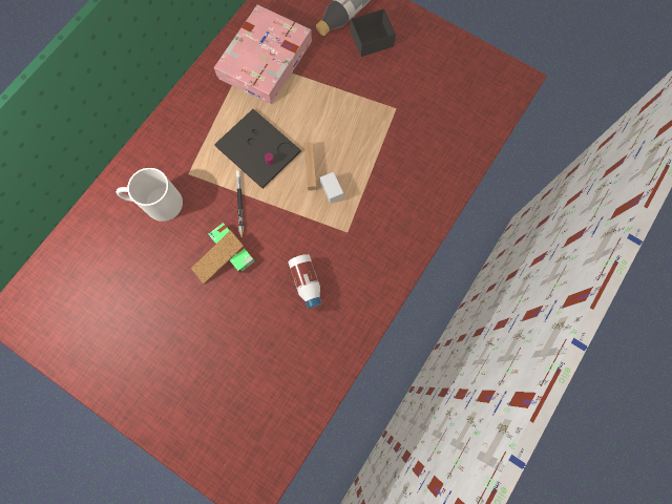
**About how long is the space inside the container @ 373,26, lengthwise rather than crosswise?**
3.0 inches.

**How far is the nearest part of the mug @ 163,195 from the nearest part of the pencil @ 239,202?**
4.6 inches.

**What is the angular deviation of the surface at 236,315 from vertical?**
90°.

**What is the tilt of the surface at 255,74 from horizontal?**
0°.

